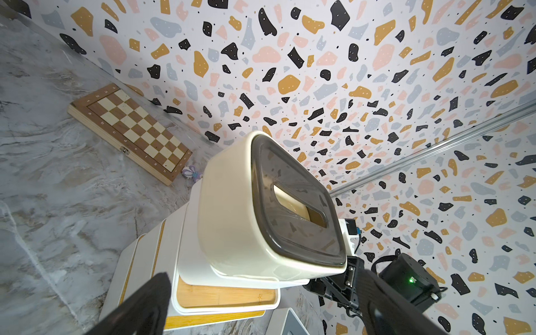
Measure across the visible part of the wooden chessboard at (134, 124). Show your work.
Physical size ≈ 12.2 cm
Edges: (117, 148), (145, 110)
Size in pixels = √((145 − 117)² + (148 − 110)²) = 47 px
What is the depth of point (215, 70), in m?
0.521
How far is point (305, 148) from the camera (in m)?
0.774
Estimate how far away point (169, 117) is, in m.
0.600
